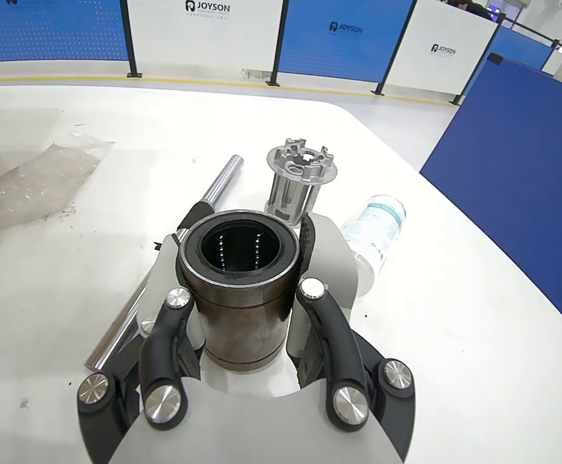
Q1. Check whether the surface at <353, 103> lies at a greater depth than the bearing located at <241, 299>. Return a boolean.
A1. True

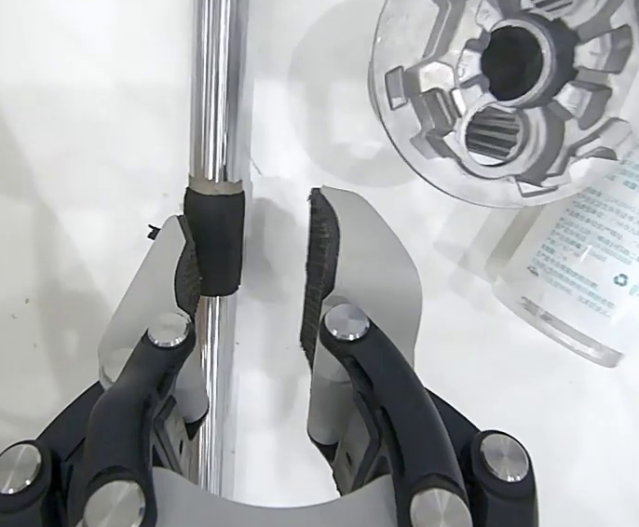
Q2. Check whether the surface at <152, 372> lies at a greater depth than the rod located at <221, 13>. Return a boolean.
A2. False

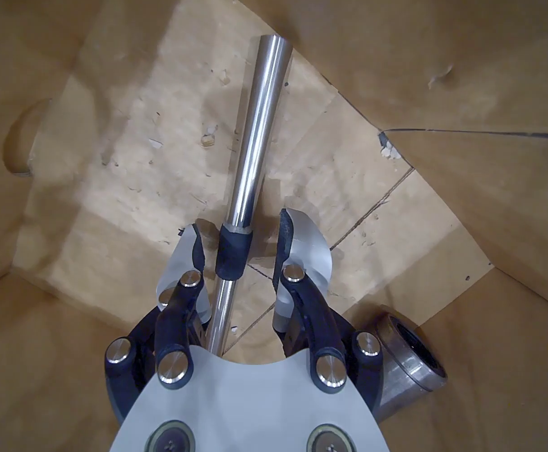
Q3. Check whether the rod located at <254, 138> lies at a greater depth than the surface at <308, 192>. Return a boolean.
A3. False

